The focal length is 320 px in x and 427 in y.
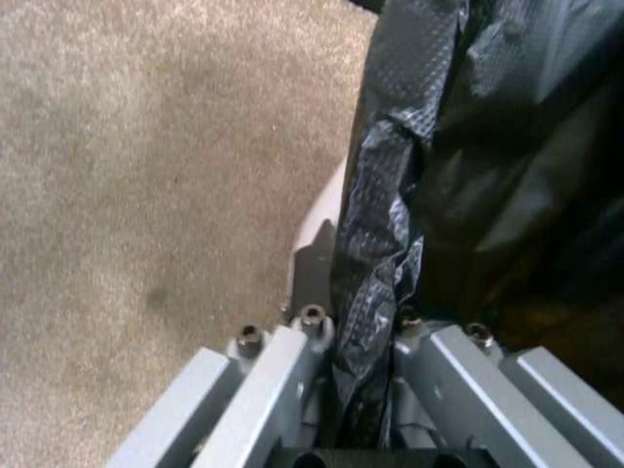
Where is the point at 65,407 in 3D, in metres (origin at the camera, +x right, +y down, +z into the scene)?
(-0.191, 0.101, 0.243)

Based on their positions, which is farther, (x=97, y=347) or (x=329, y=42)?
(x=329, y=42)

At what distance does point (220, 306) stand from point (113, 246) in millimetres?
99

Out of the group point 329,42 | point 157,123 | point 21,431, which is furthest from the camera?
point 329,42

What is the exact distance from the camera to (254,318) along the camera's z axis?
0.308 metres

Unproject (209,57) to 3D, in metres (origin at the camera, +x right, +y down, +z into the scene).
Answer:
(-0.106, -0.137, 0.326)

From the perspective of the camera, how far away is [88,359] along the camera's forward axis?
0.829ft

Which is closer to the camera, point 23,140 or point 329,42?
point 23,140

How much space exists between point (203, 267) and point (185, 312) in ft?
0.110

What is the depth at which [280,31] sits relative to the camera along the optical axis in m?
0.362

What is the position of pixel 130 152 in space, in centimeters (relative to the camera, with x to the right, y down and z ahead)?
(-16.5, -5.6, 28.5)

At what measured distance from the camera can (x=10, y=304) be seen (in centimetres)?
23.8

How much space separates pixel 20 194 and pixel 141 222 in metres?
0.087

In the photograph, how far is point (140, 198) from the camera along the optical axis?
28.2cm

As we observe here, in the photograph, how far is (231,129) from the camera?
324 millimetres

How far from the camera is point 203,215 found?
11.88 inches

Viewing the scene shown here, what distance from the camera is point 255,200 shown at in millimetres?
324

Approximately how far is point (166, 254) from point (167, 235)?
13mm

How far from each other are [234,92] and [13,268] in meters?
0.217

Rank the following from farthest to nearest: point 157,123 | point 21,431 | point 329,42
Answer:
1. point 329,42
2. point 157,123
3. point 21,431

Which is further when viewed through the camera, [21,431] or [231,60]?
[231,60]

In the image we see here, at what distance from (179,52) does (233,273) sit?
0.571 ft

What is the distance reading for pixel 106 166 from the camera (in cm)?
27.6
